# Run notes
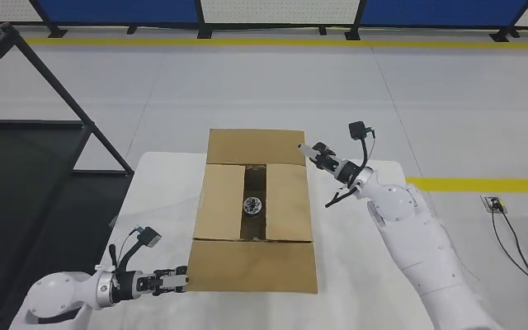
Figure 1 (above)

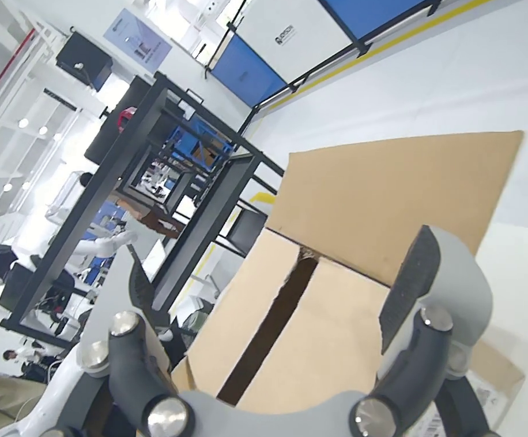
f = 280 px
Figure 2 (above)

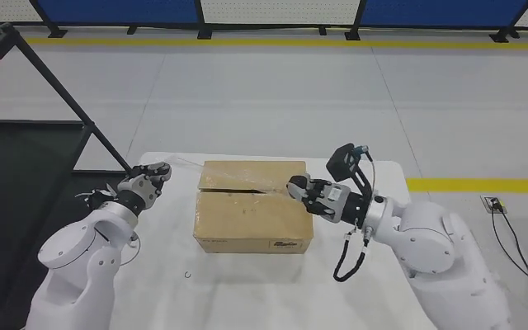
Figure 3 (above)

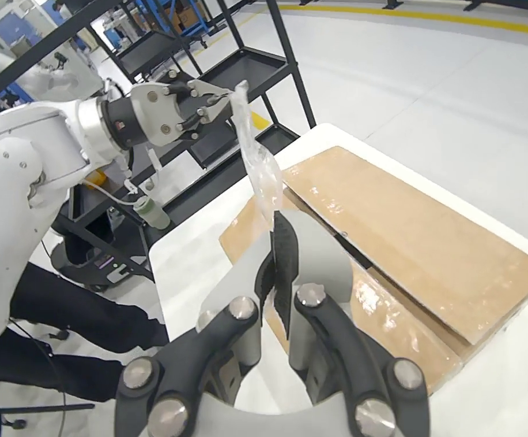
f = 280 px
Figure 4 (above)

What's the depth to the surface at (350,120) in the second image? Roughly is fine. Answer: Approx. 208 cm.
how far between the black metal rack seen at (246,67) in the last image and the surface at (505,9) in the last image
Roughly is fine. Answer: Approx. 207 cm.
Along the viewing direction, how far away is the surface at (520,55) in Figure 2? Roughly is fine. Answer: Approx. 110 cm.
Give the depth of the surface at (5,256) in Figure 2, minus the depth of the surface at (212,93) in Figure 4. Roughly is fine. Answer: 118 cm.
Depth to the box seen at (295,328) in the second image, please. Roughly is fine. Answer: Approx. 25 cm.
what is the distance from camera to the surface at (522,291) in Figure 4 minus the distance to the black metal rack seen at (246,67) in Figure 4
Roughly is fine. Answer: Approx. -71 cm.
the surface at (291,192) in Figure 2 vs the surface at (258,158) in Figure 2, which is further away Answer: The surface at (258,158) in Figure 2.
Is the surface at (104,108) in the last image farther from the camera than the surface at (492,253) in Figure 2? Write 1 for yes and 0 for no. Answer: 1
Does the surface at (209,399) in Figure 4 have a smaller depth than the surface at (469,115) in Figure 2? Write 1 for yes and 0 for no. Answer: 1
